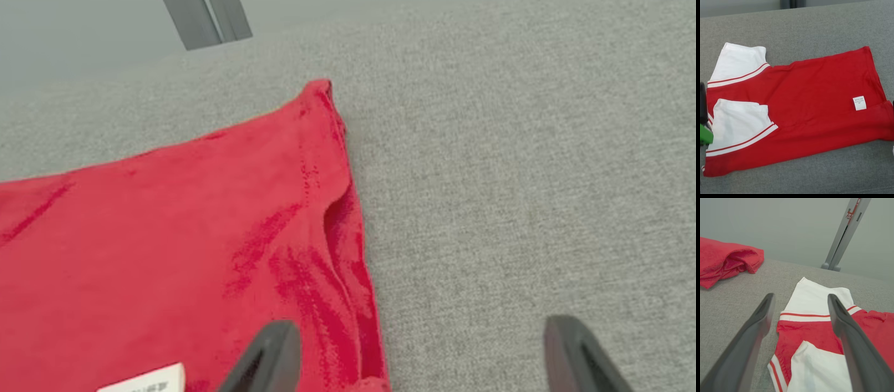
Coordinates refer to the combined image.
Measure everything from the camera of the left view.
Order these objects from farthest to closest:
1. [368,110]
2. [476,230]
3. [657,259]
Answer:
[368,110]
[476,230]
[657,259]

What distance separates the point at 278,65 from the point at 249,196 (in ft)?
0.410

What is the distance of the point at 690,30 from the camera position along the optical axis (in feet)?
0.921

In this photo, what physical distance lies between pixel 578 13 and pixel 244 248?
0.213 metres

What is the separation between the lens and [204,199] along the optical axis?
0.245 metres

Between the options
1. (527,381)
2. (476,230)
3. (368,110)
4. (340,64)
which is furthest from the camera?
(340,64)

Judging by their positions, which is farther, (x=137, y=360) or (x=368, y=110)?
(x=368, y=110)

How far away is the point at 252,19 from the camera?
69.2 centimetres

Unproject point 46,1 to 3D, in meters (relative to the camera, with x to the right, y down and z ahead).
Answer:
(-0.304, -0.194, 0.679)

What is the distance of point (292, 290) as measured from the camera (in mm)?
196

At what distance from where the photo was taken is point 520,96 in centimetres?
26.3

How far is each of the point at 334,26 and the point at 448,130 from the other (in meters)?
0.154

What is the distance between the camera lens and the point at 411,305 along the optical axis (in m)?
0.187

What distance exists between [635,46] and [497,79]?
2.54 inches

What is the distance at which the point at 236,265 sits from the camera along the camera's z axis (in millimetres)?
213

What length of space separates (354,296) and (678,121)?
0.468 feet

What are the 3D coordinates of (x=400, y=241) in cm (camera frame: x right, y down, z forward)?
(1.8, 1.6, 20.9)

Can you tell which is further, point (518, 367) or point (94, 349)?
point (94, 349)

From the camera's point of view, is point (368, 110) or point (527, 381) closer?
point (527, 381)

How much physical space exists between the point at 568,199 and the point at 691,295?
5.4 centimetres

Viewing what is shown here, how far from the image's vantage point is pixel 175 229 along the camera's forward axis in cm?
23.7

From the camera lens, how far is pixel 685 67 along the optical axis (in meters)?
0.256

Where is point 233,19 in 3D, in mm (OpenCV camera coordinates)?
(-119, -183, 693)
